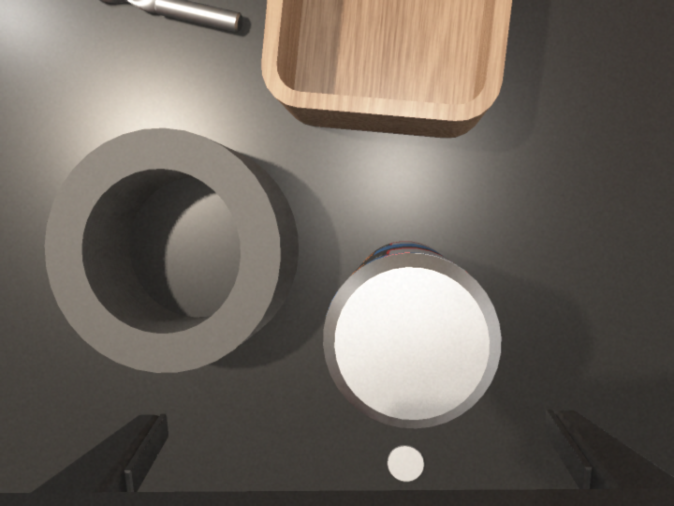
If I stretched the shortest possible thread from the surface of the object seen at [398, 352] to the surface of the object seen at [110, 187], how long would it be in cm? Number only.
3.2

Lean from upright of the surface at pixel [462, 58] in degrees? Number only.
90

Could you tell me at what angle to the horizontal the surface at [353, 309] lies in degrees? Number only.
0

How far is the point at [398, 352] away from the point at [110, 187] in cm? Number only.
16.8

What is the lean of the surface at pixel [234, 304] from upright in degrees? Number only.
90

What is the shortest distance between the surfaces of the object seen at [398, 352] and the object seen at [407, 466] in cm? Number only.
5.5

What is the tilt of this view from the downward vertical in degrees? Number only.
7

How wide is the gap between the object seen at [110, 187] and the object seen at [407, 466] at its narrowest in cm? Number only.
9.5

